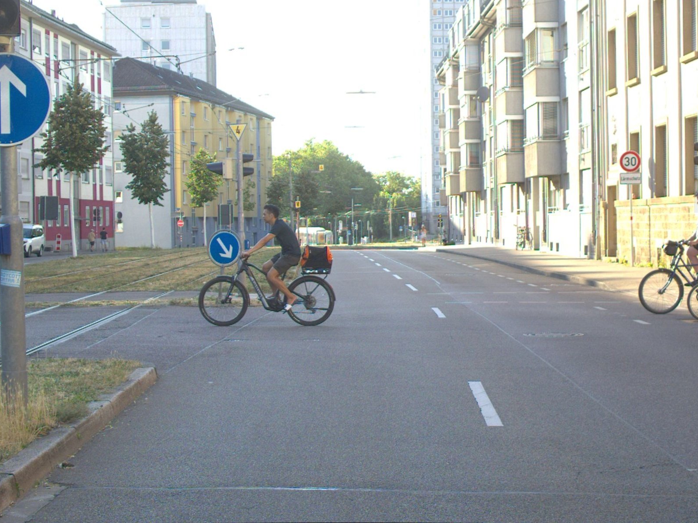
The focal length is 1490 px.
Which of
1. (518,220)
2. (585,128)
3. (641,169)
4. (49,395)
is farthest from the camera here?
(518,220)

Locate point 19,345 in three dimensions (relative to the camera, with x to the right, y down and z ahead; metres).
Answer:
(-3.88, 0.99, 17.59)

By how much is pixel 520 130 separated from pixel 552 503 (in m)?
58.1

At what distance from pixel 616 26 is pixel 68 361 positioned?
116 ft

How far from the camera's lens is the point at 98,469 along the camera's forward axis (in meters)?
9.24

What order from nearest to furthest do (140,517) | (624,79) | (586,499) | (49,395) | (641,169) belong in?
(140,517) < (586,499) < (49,395) < (641,169) < (624,79)

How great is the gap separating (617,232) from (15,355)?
33.5m

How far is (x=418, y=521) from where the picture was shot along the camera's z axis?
768cm

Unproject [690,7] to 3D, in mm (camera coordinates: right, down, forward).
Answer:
(8581, -6333, 37535)

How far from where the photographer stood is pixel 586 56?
172 ft

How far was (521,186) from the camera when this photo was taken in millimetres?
71863

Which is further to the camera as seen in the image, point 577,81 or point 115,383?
point 577,81

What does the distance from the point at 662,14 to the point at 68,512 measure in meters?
35.3

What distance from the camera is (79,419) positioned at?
33.2 feet

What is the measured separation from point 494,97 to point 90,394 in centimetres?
6867

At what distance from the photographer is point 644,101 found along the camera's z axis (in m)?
43.5

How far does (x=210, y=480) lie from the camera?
884 centimetres

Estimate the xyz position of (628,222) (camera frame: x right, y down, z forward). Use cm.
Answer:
(881, -121, 4717)

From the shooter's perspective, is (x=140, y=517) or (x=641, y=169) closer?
(x=140, y=517)

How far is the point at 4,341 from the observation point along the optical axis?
1833 cm

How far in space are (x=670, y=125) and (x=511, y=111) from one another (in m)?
27.7

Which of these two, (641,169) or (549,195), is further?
(549,195)

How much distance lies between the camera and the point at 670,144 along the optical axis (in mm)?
40380
